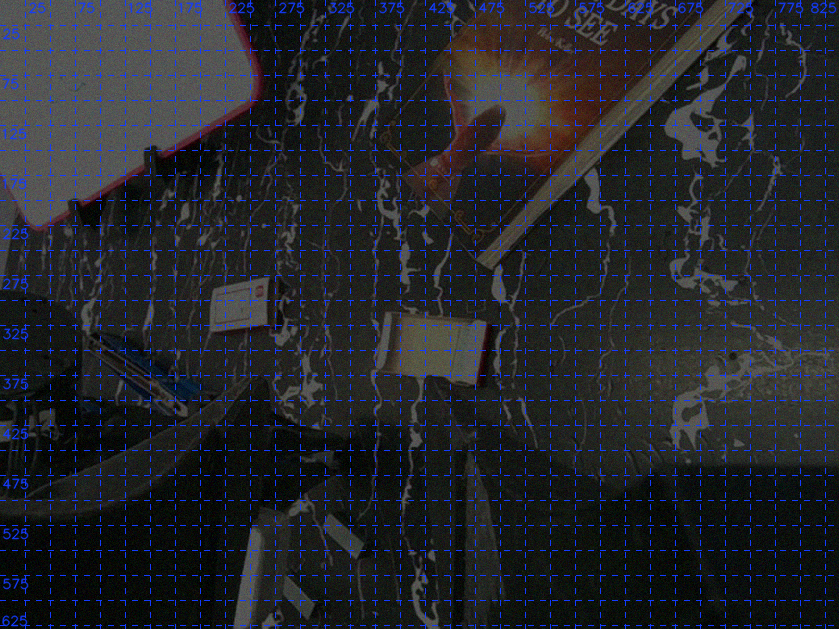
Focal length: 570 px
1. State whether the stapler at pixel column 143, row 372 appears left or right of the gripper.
Pretty sure it's left.
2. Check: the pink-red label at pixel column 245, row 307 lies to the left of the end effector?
yes
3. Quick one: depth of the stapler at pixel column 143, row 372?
I'd say 51.4 centimeters.
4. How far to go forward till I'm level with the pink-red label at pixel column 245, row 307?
22.3 centimeters from the fingertips.
